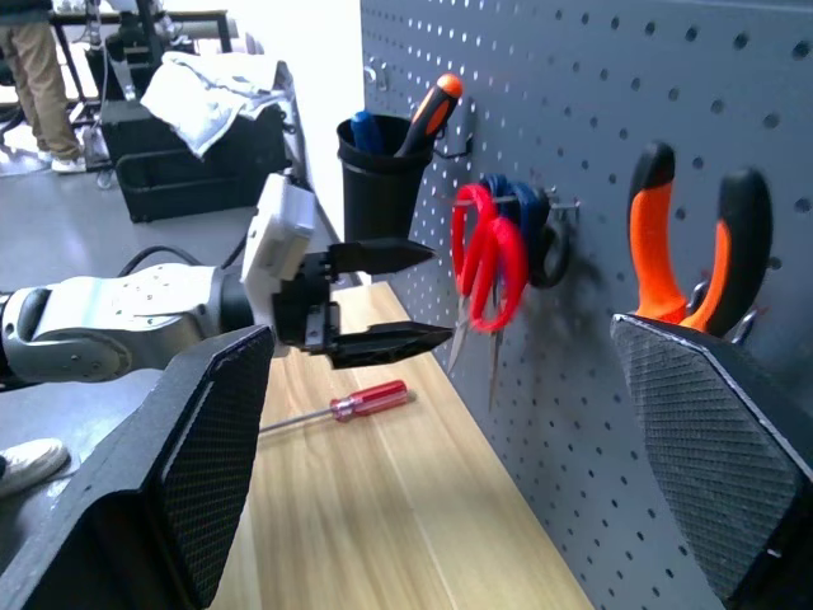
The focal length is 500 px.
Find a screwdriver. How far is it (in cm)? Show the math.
Location: (436, 108)
Endpoints: (409, 154), (455, 75)
Apparent size = √((455 - 409)² + (154 - 75)²) = 91 px
Actual size ≈ 6.9 cm
Distance = focal length × actual size / apparent size = 500 × 6.9 / 91 = 37.9 cm
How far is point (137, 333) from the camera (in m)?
0.31
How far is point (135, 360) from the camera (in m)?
0.32
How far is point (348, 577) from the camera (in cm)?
38.5
